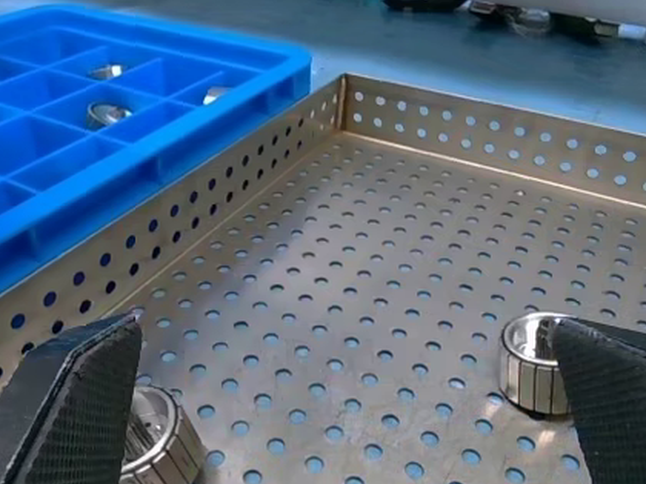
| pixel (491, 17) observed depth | 651 millimetres |
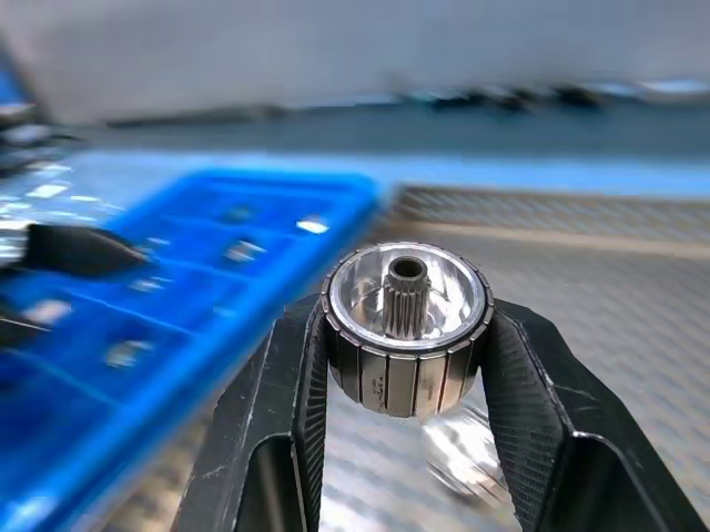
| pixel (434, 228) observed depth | 364 millimetres |
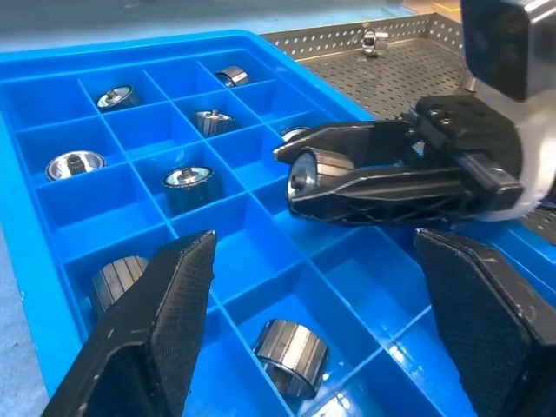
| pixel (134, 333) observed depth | 59 millimetres |
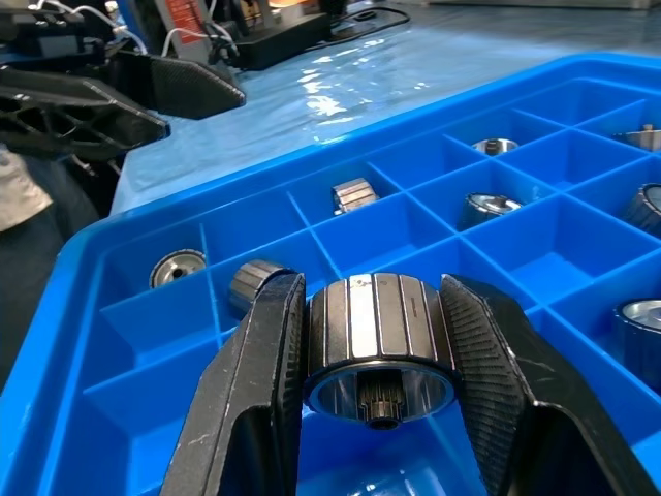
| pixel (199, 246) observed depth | 232 millimetres |
